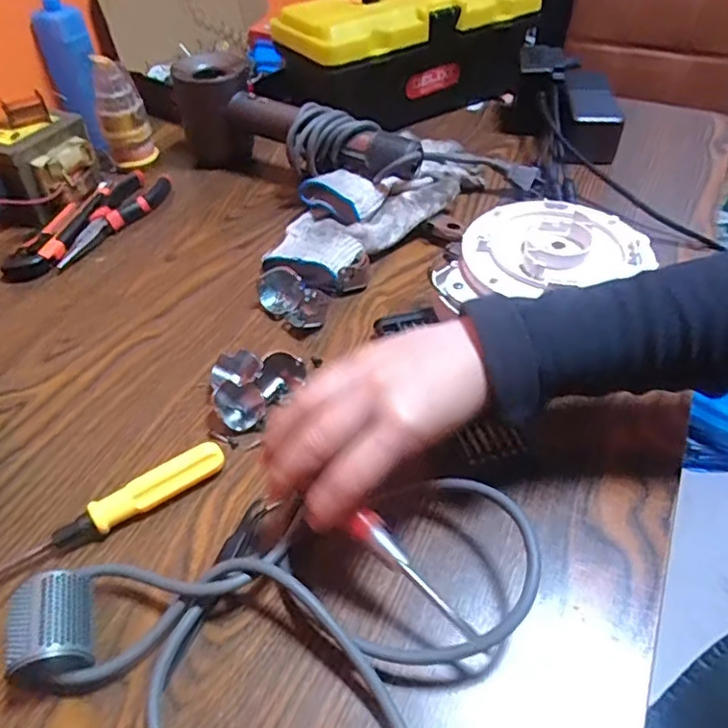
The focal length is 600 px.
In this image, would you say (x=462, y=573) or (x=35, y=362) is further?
(x=35, y=362)

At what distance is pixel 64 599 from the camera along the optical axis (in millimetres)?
298

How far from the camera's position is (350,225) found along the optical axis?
0.539m

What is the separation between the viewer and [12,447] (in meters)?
0.404

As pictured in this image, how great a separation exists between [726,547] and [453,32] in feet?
3.311

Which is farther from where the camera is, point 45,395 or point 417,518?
point 45,395

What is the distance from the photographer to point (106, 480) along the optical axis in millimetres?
384

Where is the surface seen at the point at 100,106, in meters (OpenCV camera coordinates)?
(-0.269, -0.263, 0.614)

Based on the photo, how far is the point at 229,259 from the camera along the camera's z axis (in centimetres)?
54.8

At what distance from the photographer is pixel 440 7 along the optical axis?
0.642m

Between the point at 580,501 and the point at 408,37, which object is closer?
the point at 580,501

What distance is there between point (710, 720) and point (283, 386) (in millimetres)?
480

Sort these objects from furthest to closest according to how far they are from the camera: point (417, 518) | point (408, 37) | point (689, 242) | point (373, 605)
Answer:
1. point (408, 37)
2. point (689, 242)
3. point (417, 518)
4. point (373, 605)

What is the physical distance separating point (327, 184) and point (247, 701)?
1.392 feet

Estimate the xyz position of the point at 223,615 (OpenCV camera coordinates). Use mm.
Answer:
(-76, 135, 324)

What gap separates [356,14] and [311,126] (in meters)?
0.152

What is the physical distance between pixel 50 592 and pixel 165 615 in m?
0.057

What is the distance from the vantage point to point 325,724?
0.937ft

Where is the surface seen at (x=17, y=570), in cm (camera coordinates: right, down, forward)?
(-19.5, 11.7, 33.9)

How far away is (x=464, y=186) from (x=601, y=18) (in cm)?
86.8

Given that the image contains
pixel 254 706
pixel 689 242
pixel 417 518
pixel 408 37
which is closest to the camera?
pixel 254 706

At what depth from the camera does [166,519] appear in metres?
0.364

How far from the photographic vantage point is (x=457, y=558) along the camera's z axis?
0.345 m
